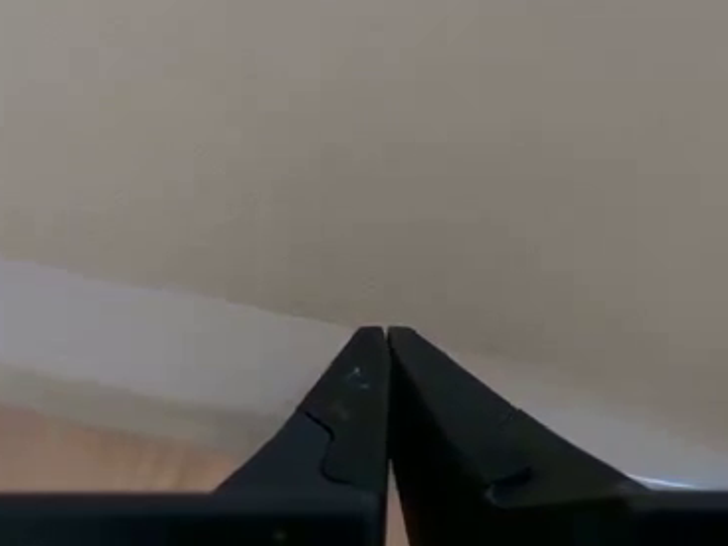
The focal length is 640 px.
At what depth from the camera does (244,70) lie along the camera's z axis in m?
0.124

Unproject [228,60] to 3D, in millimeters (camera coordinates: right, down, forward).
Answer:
(-27, -42, 123)

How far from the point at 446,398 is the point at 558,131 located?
75mm

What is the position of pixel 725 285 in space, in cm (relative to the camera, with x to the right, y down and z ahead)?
(7.5, 0.3, 13.9)

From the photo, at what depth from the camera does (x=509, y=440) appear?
0.068 m

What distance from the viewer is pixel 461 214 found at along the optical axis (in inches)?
5.15

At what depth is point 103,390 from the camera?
0.127 m

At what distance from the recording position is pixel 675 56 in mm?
132

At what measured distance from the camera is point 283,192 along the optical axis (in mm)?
127

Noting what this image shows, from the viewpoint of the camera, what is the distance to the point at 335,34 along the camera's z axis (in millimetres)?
125

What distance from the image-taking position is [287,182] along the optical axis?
0.127m

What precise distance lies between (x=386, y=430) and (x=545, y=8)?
0.315 feet

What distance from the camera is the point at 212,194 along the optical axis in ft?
0.413

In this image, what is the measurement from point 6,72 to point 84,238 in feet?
0.117

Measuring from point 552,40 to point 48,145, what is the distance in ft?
0.336

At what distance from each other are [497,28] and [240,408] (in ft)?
0.302

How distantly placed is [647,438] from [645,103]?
0.070 m

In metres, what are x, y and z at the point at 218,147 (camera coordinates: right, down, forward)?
(-0.029, -0.025, 0.125)
